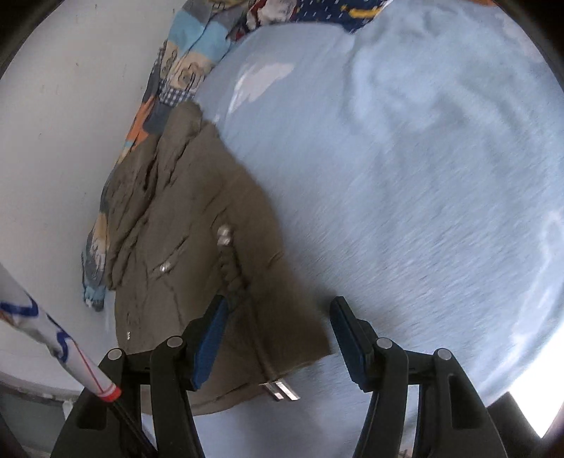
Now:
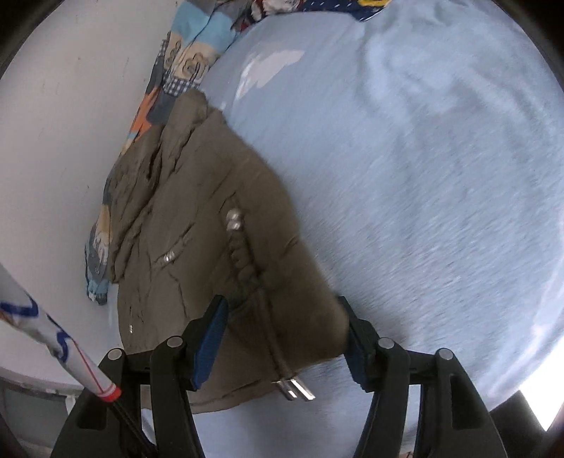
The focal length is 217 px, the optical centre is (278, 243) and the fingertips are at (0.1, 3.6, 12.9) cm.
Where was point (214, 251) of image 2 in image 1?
[207, 261]
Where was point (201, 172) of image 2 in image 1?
[194, 186]
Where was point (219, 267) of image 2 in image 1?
[212, 277]
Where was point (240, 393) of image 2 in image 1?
[231, 396]
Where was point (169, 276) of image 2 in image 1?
[164, 285]
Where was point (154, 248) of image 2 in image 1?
[151, 258]
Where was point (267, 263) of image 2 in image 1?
[253, 277]
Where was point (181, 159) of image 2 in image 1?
[176, 172]
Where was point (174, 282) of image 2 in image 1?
[170, 291]
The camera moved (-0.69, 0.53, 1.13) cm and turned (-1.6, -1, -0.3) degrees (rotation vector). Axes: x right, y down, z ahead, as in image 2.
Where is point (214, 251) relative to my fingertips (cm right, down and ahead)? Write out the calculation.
Same point in image 1: (207, 261)
Lens distortion: small
Without the rotation = (207, 261) rotated by (1.6, 1, 0.3) degrees = (211, 254)
Parallax in x = 211 - 214 = -3 px, too small to triangulate
Depth ≈ 16.0 cm
Right of the camera ≈ -4.9 cm
Down from the camera ≈ 0.6 cm
From the fingertips = (right, down, depth) - fingertips = (-4.9, 0.6, 16.0) - (0.1, 3.6, 12.9) = (-5.0, -3.0, 3.1) cm
Is that point where the fingertips would close? no
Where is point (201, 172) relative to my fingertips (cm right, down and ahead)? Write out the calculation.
Same point in image 1: (194, 186)
Lens distortion: small
Without the rotation = (194, 186) rotated by (1.6, 1, 0.3) degrees = (198, 179)
Parallax in y = 179 - 172 = 7 px, too small to triangulate
Depth ≈ 20.2 cm
Right of the camera ≈ -7.9 cm
Down from the camera ≈ -7.2 cm
From the fingertips = (right, down, depth) - fingertips = (-7.9, -7.2, 20.2) - (0.1, 3.6, 12.9) = (-8.0, -10.8, 7.3) cm
Is that point where the fingertips would close? no
